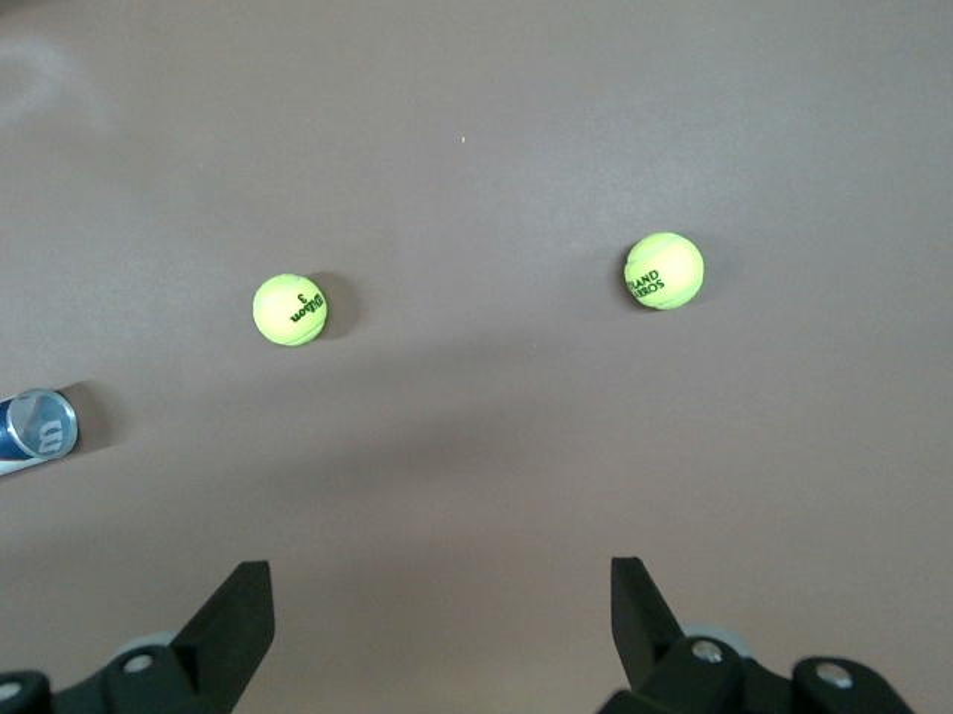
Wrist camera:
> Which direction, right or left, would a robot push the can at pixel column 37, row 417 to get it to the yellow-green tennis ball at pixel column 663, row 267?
right
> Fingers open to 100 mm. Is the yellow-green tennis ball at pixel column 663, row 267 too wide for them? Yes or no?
no
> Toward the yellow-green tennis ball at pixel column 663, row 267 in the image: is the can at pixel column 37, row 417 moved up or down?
up
